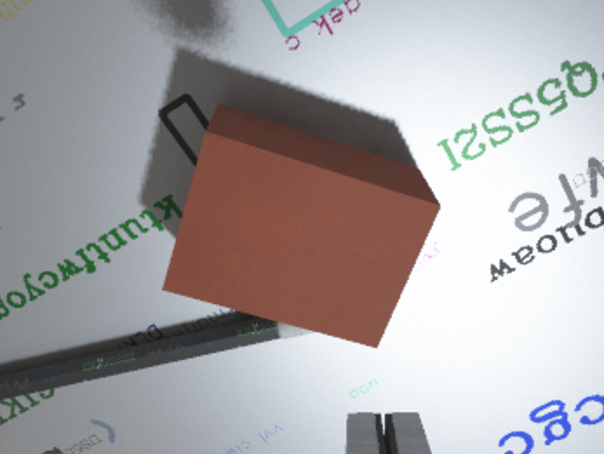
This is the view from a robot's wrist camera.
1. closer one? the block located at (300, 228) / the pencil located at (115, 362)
block
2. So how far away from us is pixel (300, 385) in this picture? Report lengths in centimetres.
24.3
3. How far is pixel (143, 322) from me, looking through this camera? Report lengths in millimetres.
231
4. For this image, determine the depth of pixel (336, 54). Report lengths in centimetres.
19.6
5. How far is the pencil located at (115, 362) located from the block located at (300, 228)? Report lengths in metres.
0.091
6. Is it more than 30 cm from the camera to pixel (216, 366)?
No
